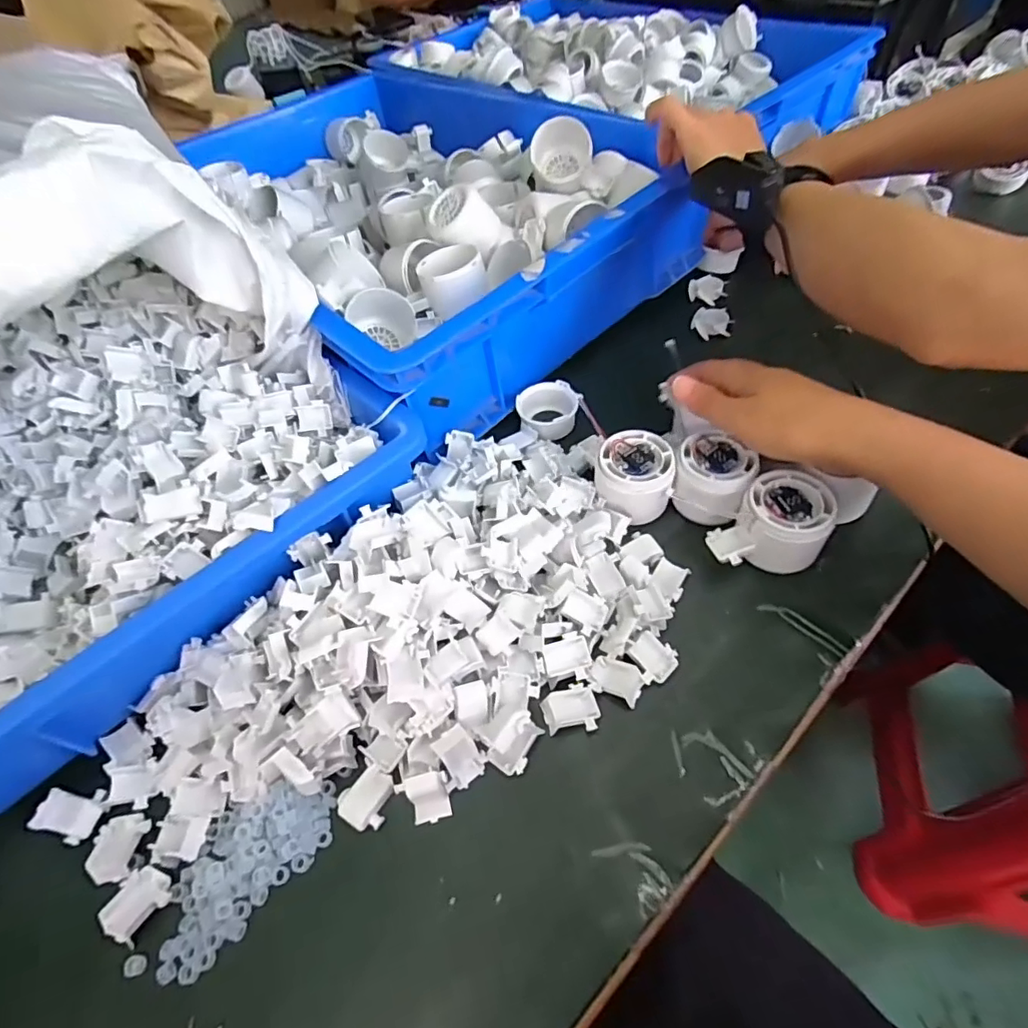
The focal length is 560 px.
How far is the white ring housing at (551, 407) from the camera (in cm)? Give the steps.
Edge pixels: (515, 407), (579, 407)
Physical size ≈ 5.8 cm
Apparent size = 579 - 515 = 64 px
Distance = focal length · physical size / apparent size = 560 · 5.8 / 64 = 50.8 cm
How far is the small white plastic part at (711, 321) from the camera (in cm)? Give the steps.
Edge pixels: (690, 323), (733, 323)
Physical size ≈ 4.3 cm
Apparent size = 733 - 690 = 43 px
Distance = focal length · physical size / apparent size = 560 · 4.3 / 43 = 56.0 cm
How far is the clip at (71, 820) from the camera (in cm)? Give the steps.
Edge pixels: (32, 817), (101, 816)
Physical size ≈ 4.2 cm
Apparent size = √((101 - 32)² + (817 - 816)²) = 69 px
Distance = focal length · physical size / apparent size = 560 · 4.2 / 69 = 34.1 cm
